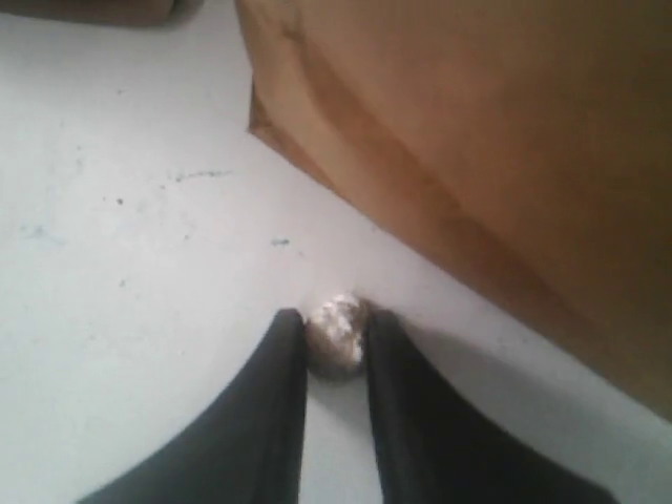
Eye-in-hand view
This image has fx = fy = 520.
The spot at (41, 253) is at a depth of 13 centimetres.
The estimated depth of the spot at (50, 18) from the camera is 13 centimetres.
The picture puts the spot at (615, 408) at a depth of 12 centimetres.
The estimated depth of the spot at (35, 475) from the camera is 13 centimetres.
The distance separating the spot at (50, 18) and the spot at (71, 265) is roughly 6 centimetres.
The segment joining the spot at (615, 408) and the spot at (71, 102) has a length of 15 centimetres.
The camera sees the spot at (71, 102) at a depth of 13 centimetres.
